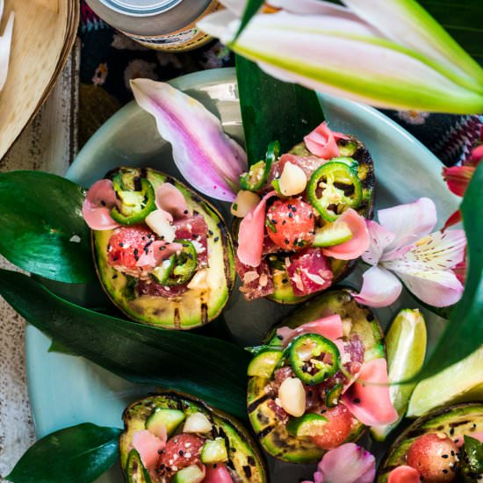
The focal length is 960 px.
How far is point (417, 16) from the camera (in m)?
0.330
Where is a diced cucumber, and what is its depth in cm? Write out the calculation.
Position in the image: (306, 425)
Opposite edges: (287, 428), (326, 421)
Apparent size = √((326 - 287)² + (428 - 421)²) = 40 px
True size ≈ 2.0 cm
Depth = focal length × true size / apparent size = 960 × 2.0 / 40 = 48.0 cm
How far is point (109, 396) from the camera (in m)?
0.564
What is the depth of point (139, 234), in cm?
50.8
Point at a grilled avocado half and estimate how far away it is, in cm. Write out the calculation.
Position in the image: (256, 384)
Opposite edges: (269, 452), (351, 296)
Apparent size = √((351 - 269)² + (452 - 296)²) = 176 px
True size ≈ 9.5 cm
Depth = focal length × true size / apparent size = 960 × 9.5 / 176 = 51.8 cm
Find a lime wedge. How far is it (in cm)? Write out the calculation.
Position in the image: (402, 363)
Opposite edges: (383, 440), (414, 310)
Apparent size = √((414 - 383)² + (440 - 310)²) = 134 px
True size ≈ 7.4 cm
Depth = focal length × true size / apparent size = 960 × 7.4 / 134 = 53.0 cm
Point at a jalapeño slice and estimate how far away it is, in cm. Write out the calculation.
Position in the image: (335, 190)
Opposite edges: (323, 218), (345, 162)
Apparent size = √((345 - 323)² + (218 - 162)²) = 60 px
True size ≈ 3.1 cm
Depth = focal length × true size / apparent size = 960 × 3.1 / 60 = 49.6 cm
